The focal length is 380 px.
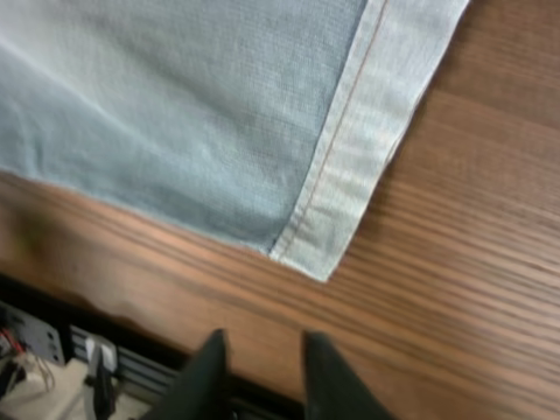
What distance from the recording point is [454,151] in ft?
0.579

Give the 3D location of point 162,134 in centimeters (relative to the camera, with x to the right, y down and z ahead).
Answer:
(-6.8, -4.4, 22.0)

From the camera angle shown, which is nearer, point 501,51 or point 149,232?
point 501,51

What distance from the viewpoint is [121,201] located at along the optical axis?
0.258 m

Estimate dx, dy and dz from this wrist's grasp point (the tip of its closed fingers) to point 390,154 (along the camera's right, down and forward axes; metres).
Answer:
(0.056, -0.062, 0.091)

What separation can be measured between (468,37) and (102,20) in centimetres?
17.6

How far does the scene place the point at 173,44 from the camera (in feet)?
0.620

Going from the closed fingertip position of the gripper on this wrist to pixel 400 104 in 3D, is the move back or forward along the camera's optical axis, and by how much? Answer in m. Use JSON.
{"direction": "forward", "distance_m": 0.078}

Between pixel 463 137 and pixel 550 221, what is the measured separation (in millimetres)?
60

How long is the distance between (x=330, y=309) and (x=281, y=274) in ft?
0.133

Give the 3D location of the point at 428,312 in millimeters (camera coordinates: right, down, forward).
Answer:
(90, 62, 229)

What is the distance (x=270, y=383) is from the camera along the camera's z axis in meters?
0.316

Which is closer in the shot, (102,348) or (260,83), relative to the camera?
(260,83)

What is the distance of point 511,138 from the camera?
166 millimetres

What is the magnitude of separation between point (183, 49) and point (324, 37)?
0.236 feet

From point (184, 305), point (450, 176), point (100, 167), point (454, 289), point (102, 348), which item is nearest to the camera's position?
point (450, 176)

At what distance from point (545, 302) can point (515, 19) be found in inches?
5.74

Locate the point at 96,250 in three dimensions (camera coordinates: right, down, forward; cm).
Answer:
(-14.5, 3.2, 29.5)

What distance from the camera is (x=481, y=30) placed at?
0.490ft

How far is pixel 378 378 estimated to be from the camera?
0.274 meters

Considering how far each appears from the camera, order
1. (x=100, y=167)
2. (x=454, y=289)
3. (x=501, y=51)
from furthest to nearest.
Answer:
(x=100, y=167) > (x=454, y=289) > (x=501, y=51)

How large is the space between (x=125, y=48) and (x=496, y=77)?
179 mm

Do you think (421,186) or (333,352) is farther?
(421,186)

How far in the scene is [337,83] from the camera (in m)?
0.176

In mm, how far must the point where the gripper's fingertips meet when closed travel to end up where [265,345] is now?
211

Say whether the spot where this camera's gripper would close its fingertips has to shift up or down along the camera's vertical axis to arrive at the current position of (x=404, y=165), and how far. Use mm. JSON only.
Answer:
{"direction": "up", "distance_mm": 57}

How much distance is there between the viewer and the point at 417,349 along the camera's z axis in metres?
0.248
